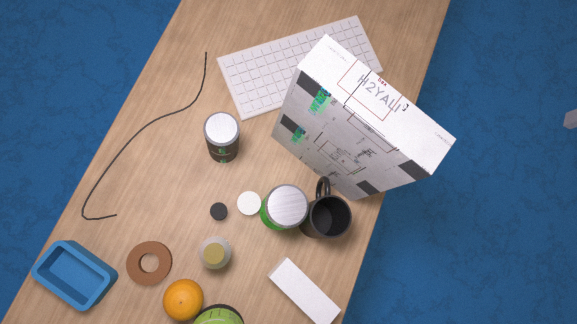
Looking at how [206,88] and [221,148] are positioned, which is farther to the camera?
[206,88]

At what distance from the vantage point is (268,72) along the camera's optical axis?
2.286ft

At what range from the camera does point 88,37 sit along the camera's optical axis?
1.290 m

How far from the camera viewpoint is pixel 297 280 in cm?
60.1

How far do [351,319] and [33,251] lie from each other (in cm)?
101.8

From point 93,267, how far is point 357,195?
43.0 cm

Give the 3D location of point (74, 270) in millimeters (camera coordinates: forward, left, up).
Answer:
(594, 342, -173)

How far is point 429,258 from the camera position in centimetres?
130.9

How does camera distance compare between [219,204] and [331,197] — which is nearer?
[331,197]

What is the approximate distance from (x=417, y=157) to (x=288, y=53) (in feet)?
1.279

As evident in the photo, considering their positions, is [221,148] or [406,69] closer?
[221,148]

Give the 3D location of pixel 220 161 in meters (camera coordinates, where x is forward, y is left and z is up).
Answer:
(0.645, 0.118, 0.002)

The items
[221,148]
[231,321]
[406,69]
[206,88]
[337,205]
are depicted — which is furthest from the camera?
[406,69]

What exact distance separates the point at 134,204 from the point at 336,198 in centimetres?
33.9

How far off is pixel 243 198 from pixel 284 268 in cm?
13.4

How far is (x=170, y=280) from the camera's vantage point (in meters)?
0.615

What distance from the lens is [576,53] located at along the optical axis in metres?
1.586

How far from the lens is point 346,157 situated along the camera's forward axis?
0.527 metres

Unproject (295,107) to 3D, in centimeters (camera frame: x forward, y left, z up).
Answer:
(50.5, -0.9, 7.4)

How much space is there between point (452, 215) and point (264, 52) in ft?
3.278

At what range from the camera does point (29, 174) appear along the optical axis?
1.174m

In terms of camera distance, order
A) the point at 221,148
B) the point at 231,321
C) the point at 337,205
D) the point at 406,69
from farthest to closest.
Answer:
the point at 406,69 → the point at 337,205 → the point at 221,148 → the point at 231,321

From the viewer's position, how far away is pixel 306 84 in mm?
429
